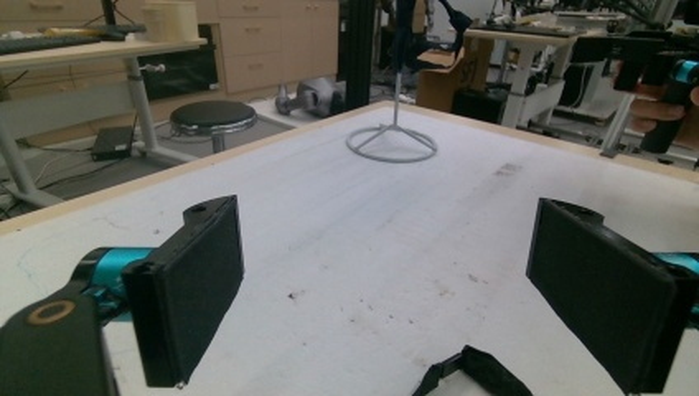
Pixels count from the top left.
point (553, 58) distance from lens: 267 cm
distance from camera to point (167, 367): 6 cm
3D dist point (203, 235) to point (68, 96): 198 cm
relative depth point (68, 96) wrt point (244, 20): -117 cm
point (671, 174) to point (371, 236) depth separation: 16 cm
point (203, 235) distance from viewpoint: 7 cm
